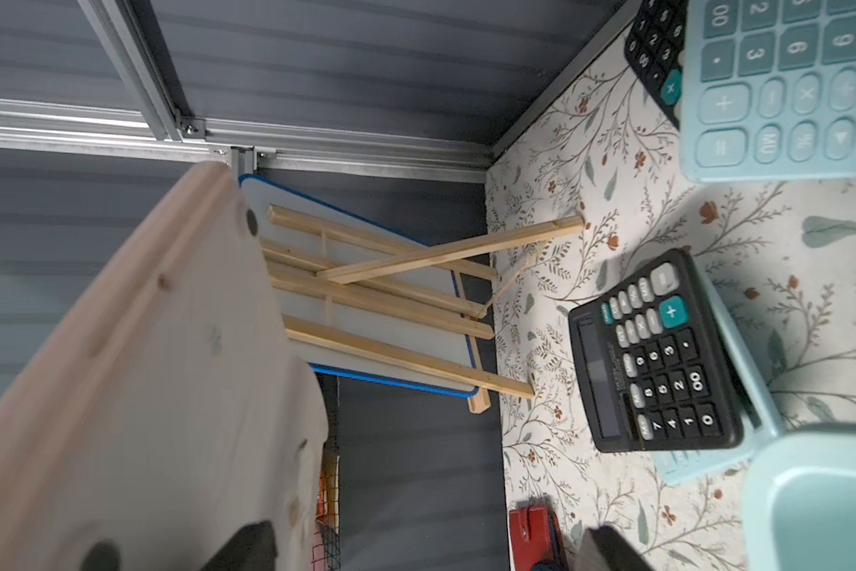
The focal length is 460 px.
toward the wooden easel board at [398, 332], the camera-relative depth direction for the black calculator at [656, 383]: farther
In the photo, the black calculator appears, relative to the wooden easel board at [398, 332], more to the right.
